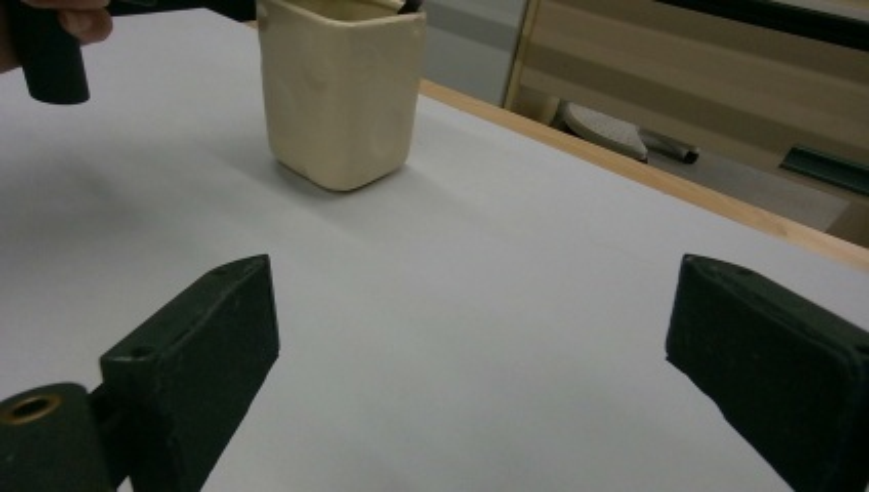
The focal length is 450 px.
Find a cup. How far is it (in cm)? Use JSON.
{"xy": [343, 97], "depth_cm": 24.7}
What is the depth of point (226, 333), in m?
0.073
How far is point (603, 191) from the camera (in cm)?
35.1
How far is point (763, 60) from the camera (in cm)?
107.5
